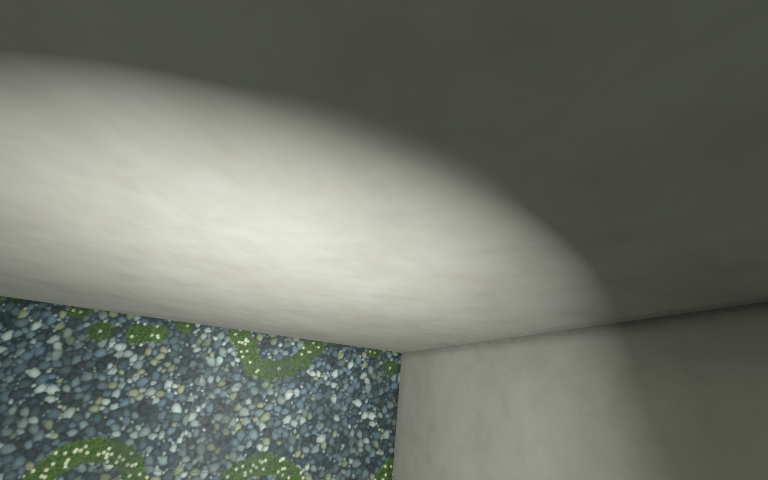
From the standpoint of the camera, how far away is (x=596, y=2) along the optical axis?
0.697 ft

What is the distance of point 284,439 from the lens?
1886 millimetres

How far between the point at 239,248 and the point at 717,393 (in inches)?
40.43

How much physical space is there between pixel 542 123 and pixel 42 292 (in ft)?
6.499

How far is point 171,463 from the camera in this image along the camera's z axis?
5.540 ft

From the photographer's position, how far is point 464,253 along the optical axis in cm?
60.3

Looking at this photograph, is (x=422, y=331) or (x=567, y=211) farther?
(x=422, y=331)

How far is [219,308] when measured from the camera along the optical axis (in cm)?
138.4

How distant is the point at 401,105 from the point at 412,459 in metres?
2.002

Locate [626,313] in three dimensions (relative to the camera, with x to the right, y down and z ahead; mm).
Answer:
(600, 182, 855)

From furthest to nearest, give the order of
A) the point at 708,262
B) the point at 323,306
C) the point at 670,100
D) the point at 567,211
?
1. the point at 323,306
2. the point at 708,262
3. the point at 567,211
4. the point at 670,100

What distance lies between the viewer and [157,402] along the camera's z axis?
1.750 meters

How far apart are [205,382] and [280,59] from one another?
6.620 ft

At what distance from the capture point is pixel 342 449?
196.6 centimetres

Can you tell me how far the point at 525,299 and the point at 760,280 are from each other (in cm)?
39.2

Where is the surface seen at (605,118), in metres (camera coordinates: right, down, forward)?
(0.189, -0.104, 0.295)

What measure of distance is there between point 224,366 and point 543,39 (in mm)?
2112

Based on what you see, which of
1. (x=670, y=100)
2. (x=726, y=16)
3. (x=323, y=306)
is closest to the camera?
(x=726, y=16)

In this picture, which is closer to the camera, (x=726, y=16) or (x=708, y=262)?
(x=726, y=16)

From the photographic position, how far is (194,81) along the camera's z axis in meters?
0.303

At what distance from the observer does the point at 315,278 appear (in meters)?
0.843

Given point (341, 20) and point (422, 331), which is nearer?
point (341, 20)

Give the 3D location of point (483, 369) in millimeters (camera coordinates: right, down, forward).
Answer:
(417, 542, 1446)
